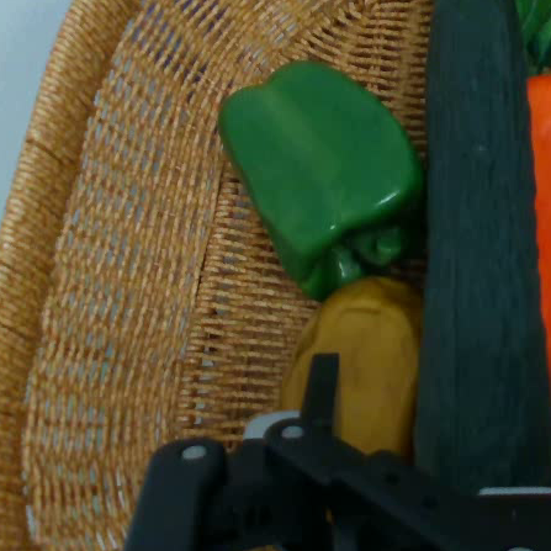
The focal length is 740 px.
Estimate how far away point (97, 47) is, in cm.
29.8
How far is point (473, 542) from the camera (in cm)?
9.9
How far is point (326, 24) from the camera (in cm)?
34.0
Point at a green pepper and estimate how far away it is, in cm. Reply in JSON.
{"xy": [327, 164], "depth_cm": 25.1}
